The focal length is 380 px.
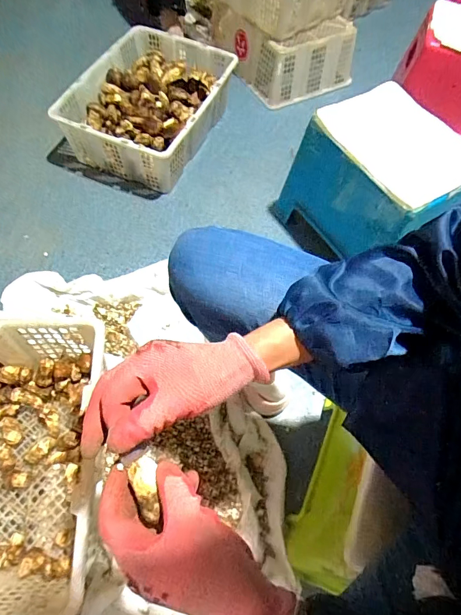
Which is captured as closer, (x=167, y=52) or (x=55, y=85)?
(x=167, y=52)

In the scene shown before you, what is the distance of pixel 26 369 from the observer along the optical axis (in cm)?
60.3

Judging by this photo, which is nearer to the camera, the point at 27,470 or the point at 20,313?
the point at 27,470

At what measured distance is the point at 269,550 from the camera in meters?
0.682

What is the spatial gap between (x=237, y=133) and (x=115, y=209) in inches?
17.54

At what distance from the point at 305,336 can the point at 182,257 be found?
16.2 cm

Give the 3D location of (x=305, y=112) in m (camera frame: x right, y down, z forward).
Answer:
(0.238, -0.620, 1.214)

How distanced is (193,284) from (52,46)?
1436 millimetres

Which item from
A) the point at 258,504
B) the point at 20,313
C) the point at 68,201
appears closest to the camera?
the point at 258,504

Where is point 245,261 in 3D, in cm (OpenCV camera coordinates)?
(1.6, -4.8, 39.9)

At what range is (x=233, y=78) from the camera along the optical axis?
1.232 metres

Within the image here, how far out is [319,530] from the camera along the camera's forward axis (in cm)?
59.2

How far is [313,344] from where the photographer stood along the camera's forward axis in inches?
12.91

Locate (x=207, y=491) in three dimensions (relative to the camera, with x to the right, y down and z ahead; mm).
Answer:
(-43, 346, 719)

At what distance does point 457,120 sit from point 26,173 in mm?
1211

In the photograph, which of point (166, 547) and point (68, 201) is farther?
point (68, 201)

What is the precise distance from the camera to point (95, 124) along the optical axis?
1022 millimetres

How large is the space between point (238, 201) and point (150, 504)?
2.923 ft

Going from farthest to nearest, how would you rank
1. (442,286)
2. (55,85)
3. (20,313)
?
(55,85), (20,313), (442,286)

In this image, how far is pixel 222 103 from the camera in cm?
116.9

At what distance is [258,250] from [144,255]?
0.618 m

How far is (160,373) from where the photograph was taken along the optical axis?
30.0 centimetres

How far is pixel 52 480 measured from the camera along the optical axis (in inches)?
22.86
